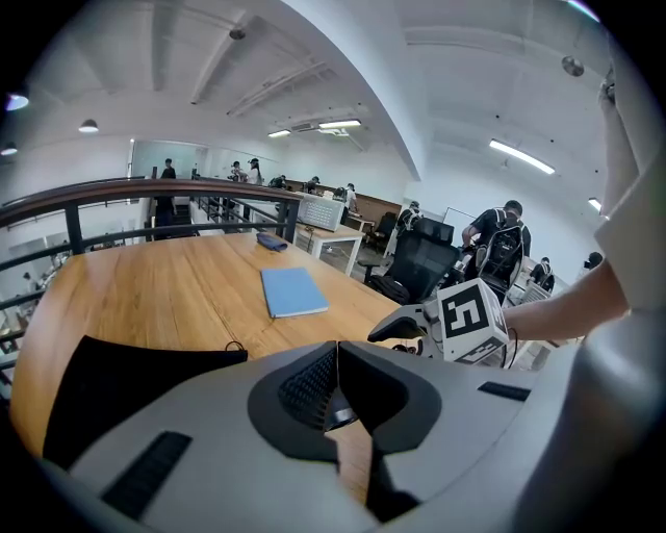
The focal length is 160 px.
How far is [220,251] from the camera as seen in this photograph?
20.56 inches

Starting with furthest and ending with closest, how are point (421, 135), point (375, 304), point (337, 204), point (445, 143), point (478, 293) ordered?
point (445, 143), point (421, 135), point (337, 204), point (375, 304), point (478, 293)

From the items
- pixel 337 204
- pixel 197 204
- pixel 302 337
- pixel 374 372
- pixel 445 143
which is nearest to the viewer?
pixel 374 372

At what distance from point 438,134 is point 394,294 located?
3.965m

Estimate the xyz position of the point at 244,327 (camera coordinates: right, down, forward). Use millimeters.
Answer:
(-183, 130, 285)

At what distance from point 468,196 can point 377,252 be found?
2.707 metres

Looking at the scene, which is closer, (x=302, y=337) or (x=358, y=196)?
(x=302, y=337)

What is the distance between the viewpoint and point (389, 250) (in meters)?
3.978

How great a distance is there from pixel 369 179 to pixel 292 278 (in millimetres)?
4508

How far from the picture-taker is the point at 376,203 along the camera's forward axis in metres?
4.180

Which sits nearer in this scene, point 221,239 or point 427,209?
point 221,239

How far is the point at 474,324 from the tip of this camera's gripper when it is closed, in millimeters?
143

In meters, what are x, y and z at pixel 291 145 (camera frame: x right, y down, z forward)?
(-1.587, -4.555, 5.092)

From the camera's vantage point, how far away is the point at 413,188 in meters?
3.511

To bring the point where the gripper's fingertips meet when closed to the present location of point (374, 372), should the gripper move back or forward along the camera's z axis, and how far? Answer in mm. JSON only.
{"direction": "back", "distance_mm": 40}

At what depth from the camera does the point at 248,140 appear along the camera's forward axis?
13.661ft

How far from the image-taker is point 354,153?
410.7cm

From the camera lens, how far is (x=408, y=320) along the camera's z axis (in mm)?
231

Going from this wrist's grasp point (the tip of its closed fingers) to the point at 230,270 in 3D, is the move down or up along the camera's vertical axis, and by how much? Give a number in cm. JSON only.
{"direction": "up", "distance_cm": 3.5}

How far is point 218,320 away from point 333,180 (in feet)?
16.762

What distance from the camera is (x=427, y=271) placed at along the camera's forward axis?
119.6 centimetres

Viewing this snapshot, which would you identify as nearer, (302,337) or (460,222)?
(302,337)

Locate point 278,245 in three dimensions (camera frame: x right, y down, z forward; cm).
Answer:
(-24.5, -8.5, 67.8)

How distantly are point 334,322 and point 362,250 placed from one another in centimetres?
376.6

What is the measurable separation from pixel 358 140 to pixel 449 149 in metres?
2.427

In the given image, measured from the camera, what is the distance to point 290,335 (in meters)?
0.304

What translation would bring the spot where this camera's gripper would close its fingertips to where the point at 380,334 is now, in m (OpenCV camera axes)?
(0.073, 0.069, 0.145)
